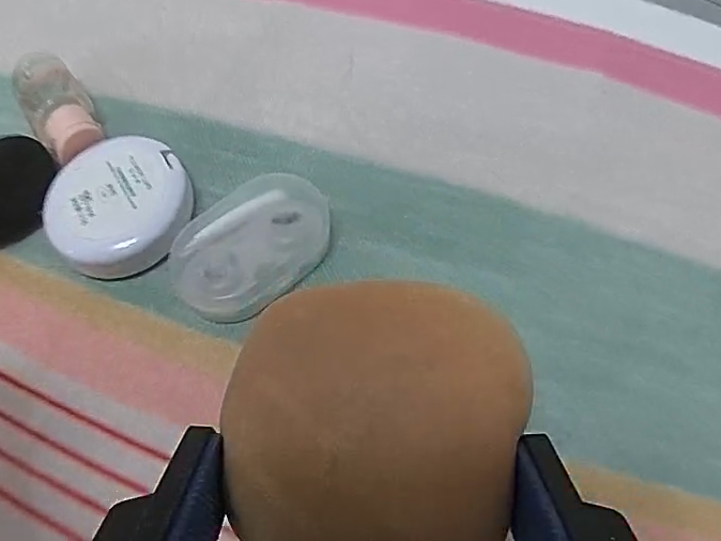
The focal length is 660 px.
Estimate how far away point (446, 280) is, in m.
0.222
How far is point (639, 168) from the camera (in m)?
0.242
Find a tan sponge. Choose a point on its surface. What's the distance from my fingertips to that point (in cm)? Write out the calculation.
Where the fingertips would meet: pixel (366, 458), depth ≈ 12.9 cm
Tan sponge: pixel (374, 437), depth ≈ 10.8 cm
Forward = object depth − fingertip depth = 10.8 − 12.9 = -2.1 cm
Right of the fingertips ≈ 0.1 cm
Down from the fingertips ≈ -0.9 cm
Total distance = √(forward² + right² + down²) = √((-2.1)² + 0.1² + (-0.9)²) = 2.3 cm
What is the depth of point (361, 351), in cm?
11.8
